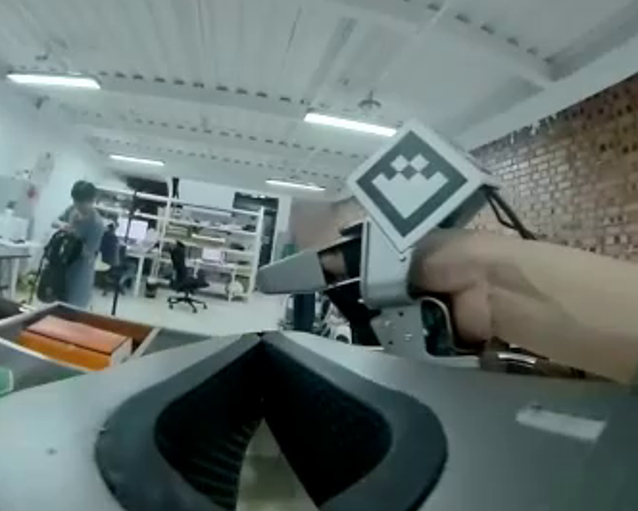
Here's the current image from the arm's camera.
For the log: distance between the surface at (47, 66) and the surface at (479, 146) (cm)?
491.7
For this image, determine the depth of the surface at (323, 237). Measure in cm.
476.9
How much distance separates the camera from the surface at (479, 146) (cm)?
268.8
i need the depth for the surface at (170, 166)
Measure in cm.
391.9
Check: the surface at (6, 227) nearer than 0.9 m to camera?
No
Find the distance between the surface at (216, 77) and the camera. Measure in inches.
97.3
